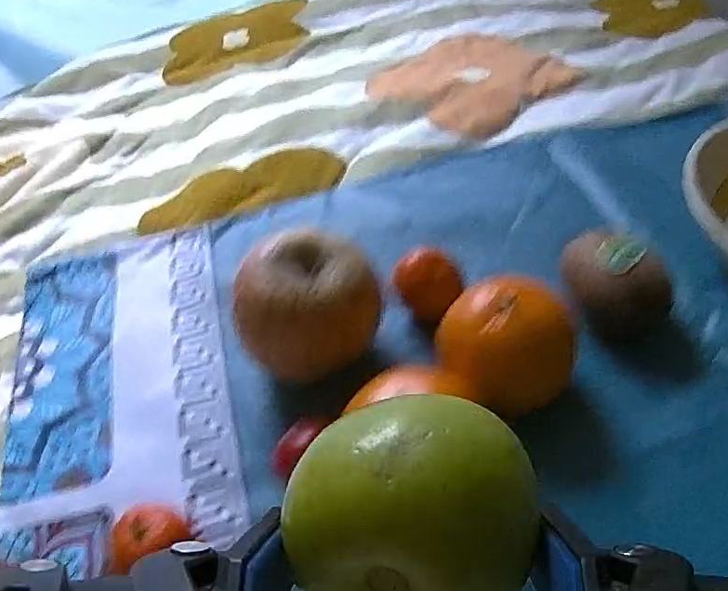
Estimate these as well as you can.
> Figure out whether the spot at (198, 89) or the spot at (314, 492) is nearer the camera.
The spot at (314, 492).
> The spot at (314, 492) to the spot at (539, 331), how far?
About 17.6 cm.
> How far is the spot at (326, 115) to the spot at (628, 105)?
About 39.8 cm.
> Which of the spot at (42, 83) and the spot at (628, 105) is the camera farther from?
The spot at (42, 83).
